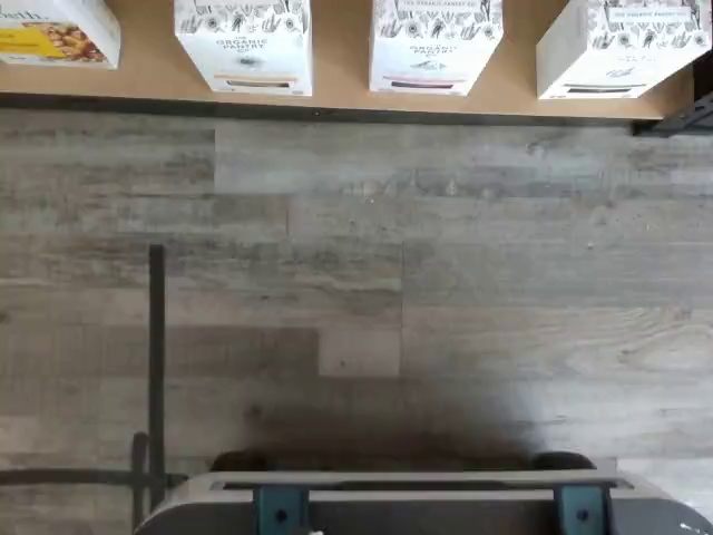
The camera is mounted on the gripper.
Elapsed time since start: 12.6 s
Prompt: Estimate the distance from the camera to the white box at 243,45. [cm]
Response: 65.3

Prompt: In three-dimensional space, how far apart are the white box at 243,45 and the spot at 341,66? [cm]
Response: 18.4

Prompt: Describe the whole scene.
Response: The camera looks down at a wood-look plank floor, with a row of mostly white printed boxes on a brown shelf along the top. Part of a grey and black device with two dark teal pieces shows at the bottom, and dark bars are visible at the lower left.

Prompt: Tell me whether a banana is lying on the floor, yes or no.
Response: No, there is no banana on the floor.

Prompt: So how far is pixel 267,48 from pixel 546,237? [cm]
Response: 43.6

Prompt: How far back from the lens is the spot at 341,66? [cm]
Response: 81.1

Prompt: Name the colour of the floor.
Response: The floor is greyish brown.

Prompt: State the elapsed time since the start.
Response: The elapsed time since the start is 12.6 s.

